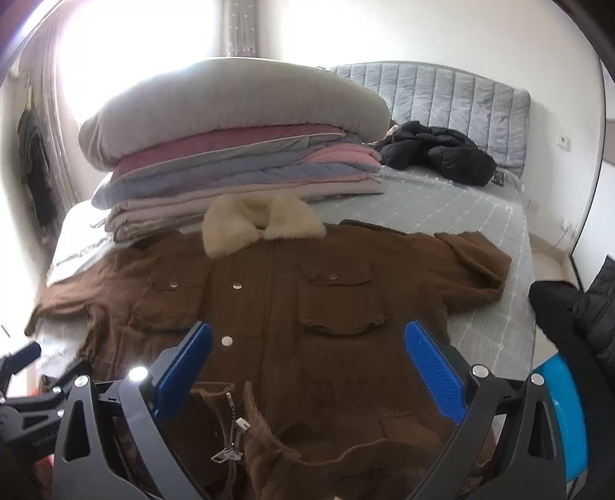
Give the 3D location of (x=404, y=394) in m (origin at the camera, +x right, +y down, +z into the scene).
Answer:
(0.111, 0.159, 0.222)

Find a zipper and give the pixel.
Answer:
(235, 434)

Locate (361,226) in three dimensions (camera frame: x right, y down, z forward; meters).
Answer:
(0.121, -0.068, 0.522)

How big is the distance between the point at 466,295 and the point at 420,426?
21.3cm

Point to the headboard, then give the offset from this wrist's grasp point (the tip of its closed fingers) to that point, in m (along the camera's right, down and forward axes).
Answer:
[461, 100], offset (0.974, -1.031, 0.888)

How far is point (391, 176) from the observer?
0.887 meters

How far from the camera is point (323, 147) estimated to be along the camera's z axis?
0.702m

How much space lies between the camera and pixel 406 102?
1.276 m

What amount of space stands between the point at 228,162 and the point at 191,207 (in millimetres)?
174

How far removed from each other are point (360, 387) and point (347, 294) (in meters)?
0.150

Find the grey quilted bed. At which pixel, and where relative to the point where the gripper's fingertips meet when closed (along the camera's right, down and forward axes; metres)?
(453,215), offset (0.443, -0.161, 0.488)

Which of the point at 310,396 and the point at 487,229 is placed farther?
the point at 487,229

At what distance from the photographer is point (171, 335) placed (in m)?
0.286

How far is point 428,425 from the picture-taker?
18.7 cm

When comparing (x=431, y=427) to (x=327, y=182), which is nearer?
(x=431, y=427)

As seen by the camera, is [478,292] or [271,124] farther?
[271,124]

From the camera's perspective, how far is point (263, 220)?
0.547m

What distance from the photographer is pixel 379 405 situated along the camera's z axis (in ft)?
0.710

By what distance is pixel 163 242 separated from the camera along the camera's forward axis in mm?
509

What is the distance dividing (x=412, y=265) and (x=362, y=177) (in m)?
0.435
